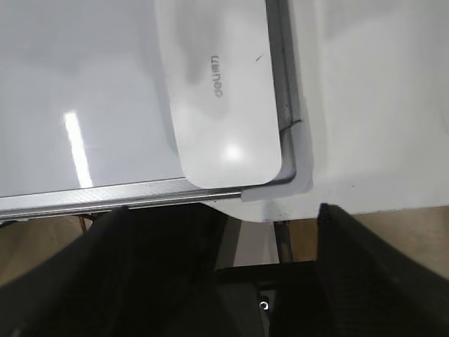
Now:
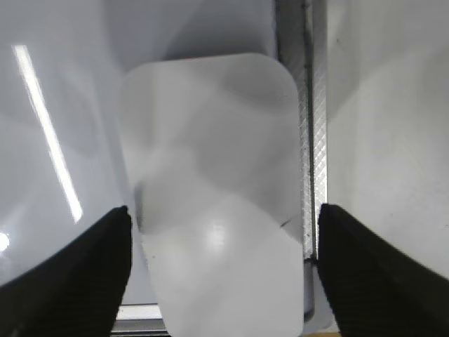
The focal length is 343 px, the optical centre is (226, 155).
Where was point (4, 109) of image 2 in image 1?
[81, 30]
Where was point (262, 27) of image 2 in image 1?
out of view
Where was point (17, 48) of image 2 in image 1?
out of view
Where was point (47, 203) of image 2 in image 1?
[102, 102]
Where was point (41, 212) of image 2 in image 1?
[97, 110]
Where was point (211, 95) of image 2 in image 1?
out of view
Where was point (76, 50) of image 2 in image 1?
out of view
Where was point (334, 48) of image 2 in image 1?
out of view
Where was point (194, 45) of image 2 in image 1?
out of view
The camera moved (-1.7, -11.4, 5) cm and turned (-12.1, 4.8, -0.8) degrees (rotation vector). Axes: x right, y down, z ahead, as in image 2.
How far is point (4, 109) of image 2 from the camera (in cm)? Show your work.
In image 1: (81, 30)
Lens distortion: small
Corrected for the turn = (81, 30) rotated by (12.1, -4.8, 0.8) degrees = (29, -71)
Shift in y = -71 − 109 = -180 px
Pixels from centre = -71 − 155 = -226 px
Depth = (focal length × move down − pixels from centre × move ahead) / shift = (343 × (-11.4) − (-226) × 5) / (-180) = (-3910.2 − (-1130)) / (-180) = -2780.2 / (-180) = 15.4 cm
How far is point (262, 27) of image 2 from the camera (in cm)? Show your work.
In image 1: out of view, so can't triangulate
Depth ≈ 13.5 cm
